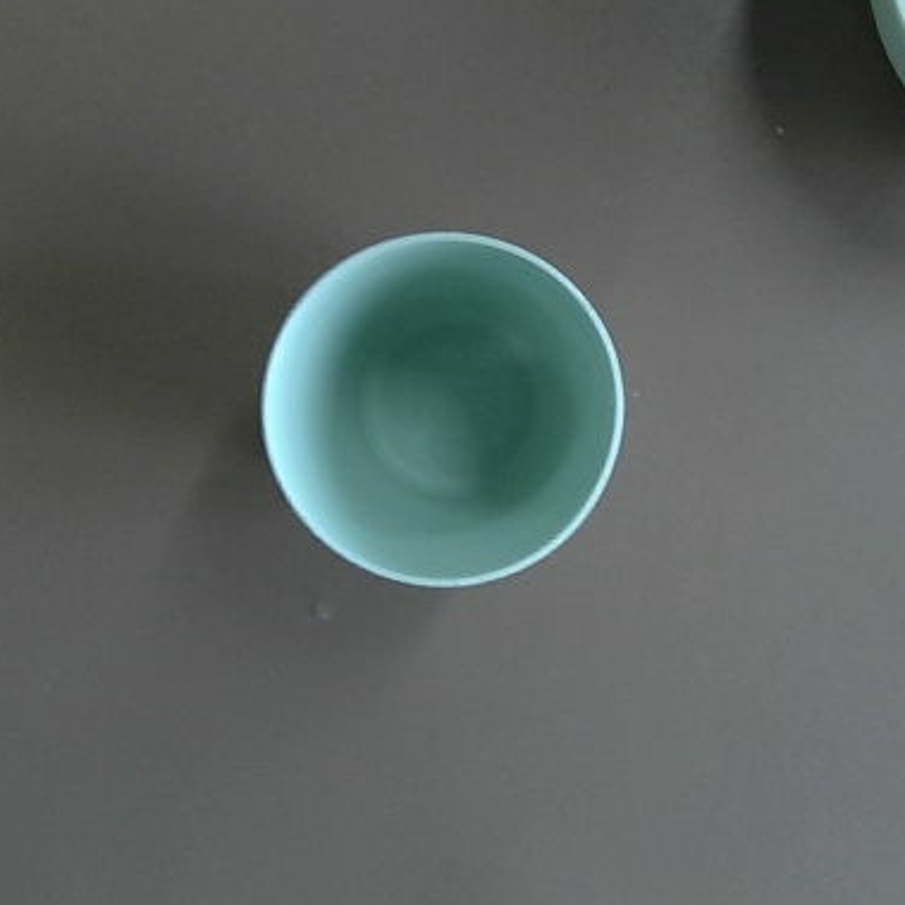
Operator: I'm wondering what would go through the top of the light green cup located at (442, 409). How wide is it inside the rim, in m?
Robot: 0.072
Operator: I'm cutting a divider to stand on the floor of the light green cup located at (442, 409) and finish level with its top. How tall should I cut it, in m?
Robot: 0.084
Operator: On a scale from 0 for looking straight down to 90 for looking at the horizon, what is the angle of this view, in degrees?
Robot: 4
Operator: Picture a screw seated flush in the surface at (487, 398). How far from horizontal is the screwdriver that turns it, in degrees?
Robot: 89
